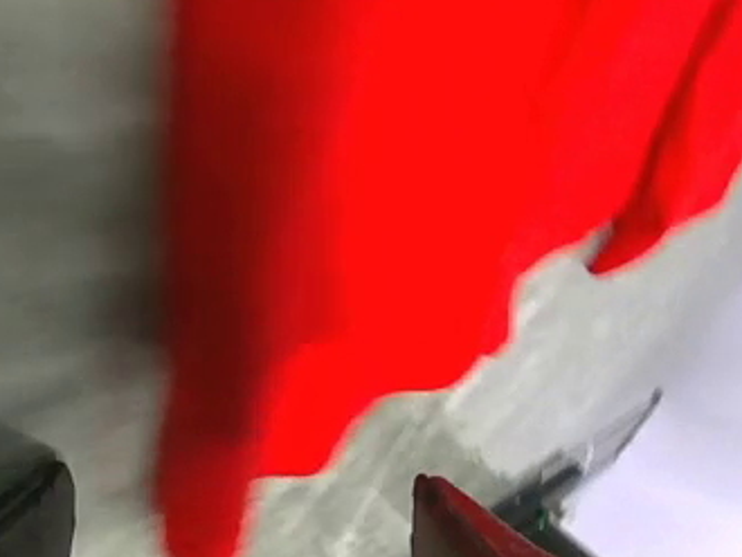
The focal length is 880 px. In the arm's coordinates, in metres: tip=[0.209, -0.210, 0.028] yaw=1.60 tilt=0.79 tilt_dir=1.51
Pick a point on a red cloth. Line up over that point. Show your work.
Red cloth: pixel (462, 55)
Where the gripper would land: (162, 421)
Error right in the picture ≈ 0.071 m
Error up in the picture ≈ 0.042 m
Picture right, in the arm's axes = (cos(yaw), sin(yaw)) = (cos(1.60), sin(1.60)) = (-0.029, 1.000)
Picture up, in the arm's axes = (-sin(yaw), cos(yaw)) = (-1.000, -0.029)
Move = error right * picture right + error up * picture up = 0.071 * (-0.029, 1.000) + 0.042 * (-1.000, -0.029) = (-0.044, 0.070) m
Goal = tip + move = (0.209, -0.210) + (-0.044, 0.070) = (0.165, -0.140) m
Distance to move = sqrt((-0.044)^2 + 0.070^2) = 0.083 m
Lined up before moving (within 0.02 m)? 0.083 >= 0.02, so no
